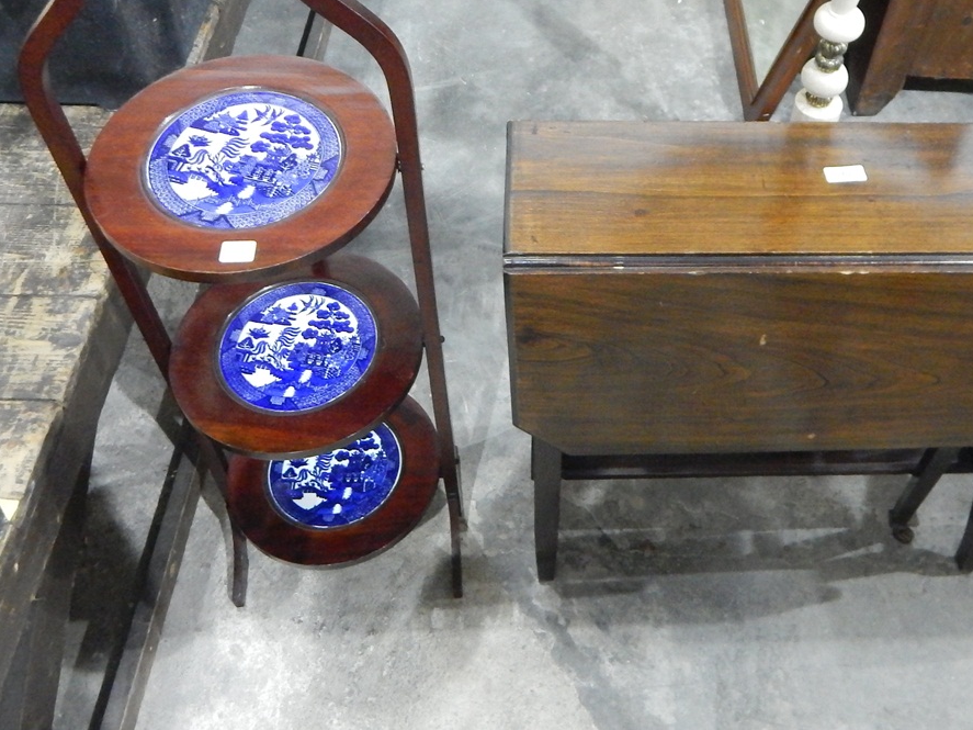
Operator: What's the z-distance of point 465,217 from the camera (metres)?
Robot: 2.02 meters.
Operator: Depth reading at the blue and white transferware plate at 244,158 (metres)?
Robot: It's 1.20 meters away.
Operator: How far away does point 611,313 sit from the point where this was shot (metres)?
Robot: About 1.26 meters.
